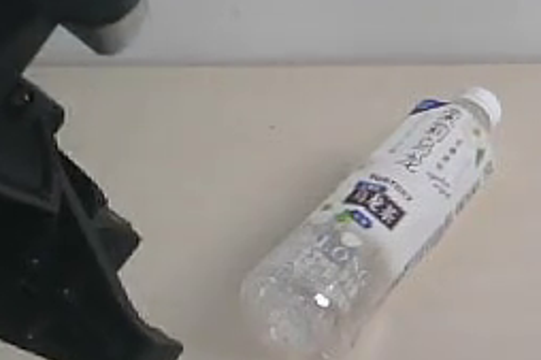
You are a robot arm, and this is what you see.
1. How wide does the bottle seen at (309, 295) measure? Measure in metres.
0.058 metres
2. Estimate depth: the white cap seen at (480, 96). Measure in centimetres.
61.7 centimetres
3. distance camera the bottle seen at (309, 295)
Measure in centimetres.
51.0 centimetres
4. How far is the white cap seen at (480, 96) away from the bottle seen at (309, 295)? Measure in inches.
7.0 inches
